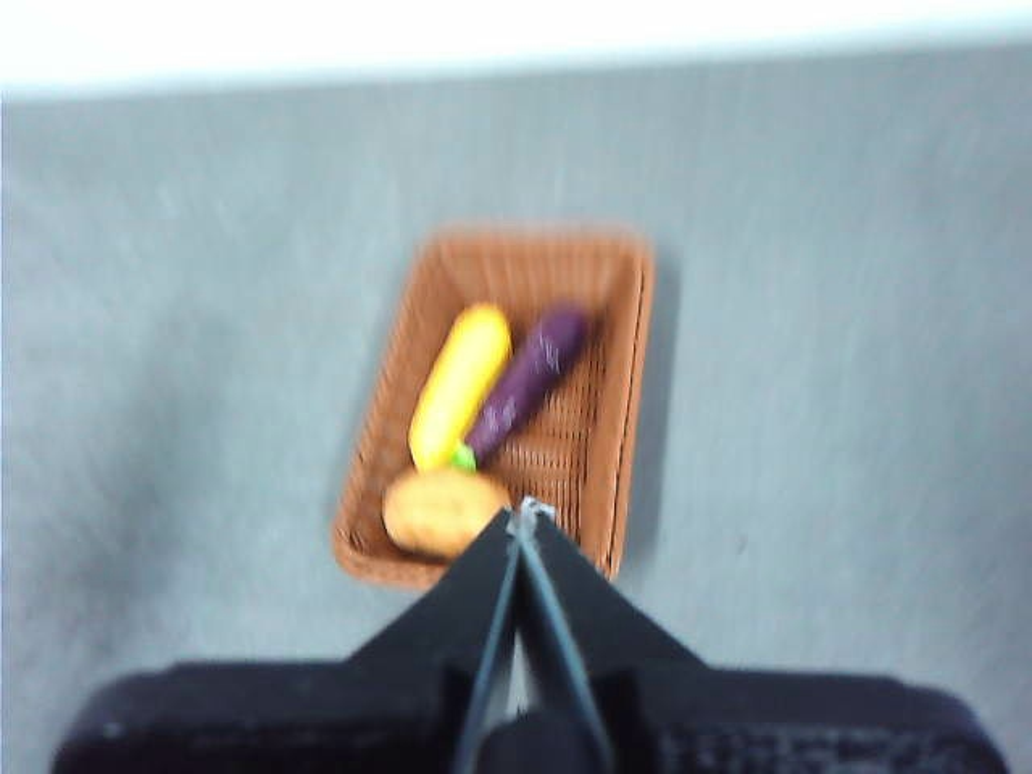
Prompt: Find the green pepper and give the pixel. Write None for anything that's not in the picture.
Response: None

Prompt: Where in the image can you see the brown potato? Write None for anything that's not in the picture.
Response: [439, 510]

Prompt: Locate a purple eggplant with one point. Write None for anything that's not in the picture.
Response: [529, 379]

Prompt: Can you see the yellow corn cob?
Response: yes

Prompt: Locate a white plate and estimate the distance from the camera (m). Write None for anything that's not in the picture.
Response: None

